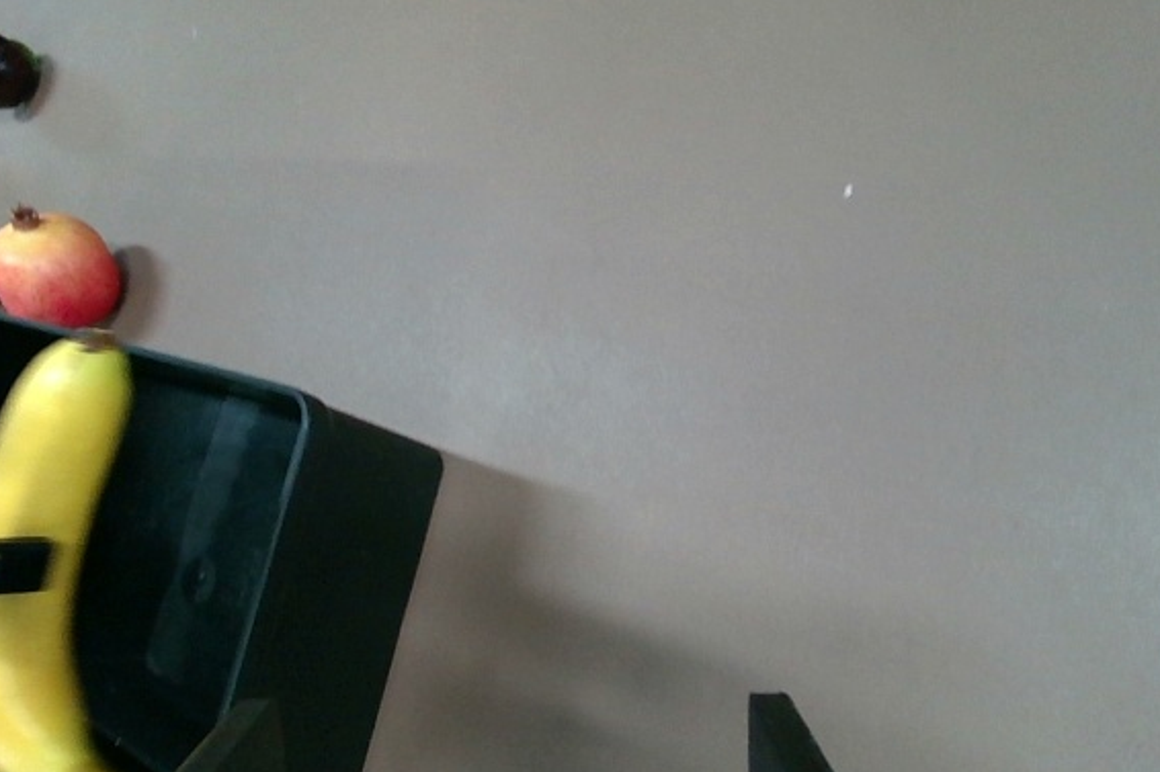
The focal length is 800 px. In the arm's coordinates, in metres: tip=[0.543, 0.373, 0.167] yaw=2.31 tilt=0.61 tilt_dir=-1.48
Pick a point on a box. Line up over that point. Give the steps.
Box: at (351, 545)
Spot straight below the gripper: (752, 663)
Error right in the picture ≈ -0.149 m
Error up in the picture ≈ 0.050 m
Picture right, in the arm's axes = (cos(yaw), sin(yaw)) = (cos(2.31), sin(2.31)) = (-0.674, 0.739)
Picture up, in the arm's axes = (-sin(yaw), cos(yaw)) = (-0.739, -0.674)
Move = error right × picture right + error up × picture up = -0.149 × (-0.674, 0.739) + 0.050 × (-0.739, -0.674) = (0.063, -0.144) m
Target = tip + move = (0.543, 0.373) + (0.063, -0.144) = (0.606, 0.229) m
Length of the move = √(0.063² + (-0.144)²) = 0.157 m
Lined up to begin with (within 0.02 m)? 0.157 ≥ 0.02, so no
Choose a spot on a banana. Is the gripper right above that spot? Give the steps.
Banana: at (29, 525)
Spot straight below the gripper: (752, 663)
Error right in the picture ≈ -0.302 m
Error up in the picture ≈ 0.064 m
Picture right, in the arm's axes = (cos(yaw), sin(yaw)) = (cos(2.31), sin(2.31)) = (-0.674, 0.739)
Picture up, in the arm's axes = (-sin(yaw), cos(yaw)) = (-0.739, -0.674)
Move = error right × picture right + error up × picture up = -0.302 × (-0.674, 0.739) + 0.064 × (-0.739, -0.674) = (0.156, -0.266) m
Target = tip + move = (0.543, 0.373) + (0.156, -0.266) = (0.699, 0.107) m
Length of the move = √(0.156² + (-0.266)²) = 0.308 m
Lined up (within 0.02 m)? 0.308 ≥ 0.02, so no
